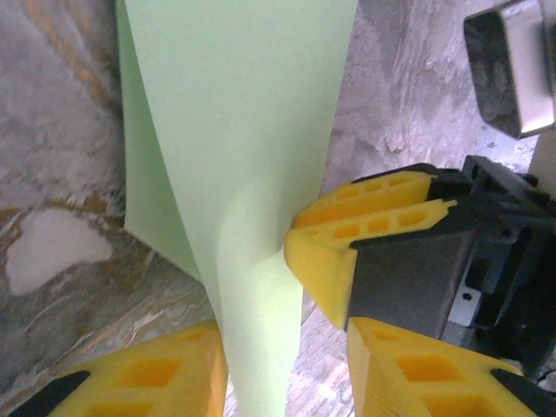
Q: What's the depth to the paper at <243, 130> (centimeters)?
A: 11.2 cm, roughly.
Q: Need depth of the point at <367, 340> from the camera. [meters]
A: Looks like 0.075 m.
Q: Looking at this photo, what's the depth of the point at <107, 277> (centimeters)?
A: 8.7 cm.
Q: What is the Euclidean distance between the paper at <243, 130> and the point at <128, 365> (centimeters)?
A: Straight line: 7.4 cm.
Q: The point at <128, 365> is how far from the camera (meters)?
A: The depth is 0.067 m.
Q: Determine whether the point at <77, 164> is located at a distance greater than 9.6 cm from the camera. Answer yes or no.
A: no
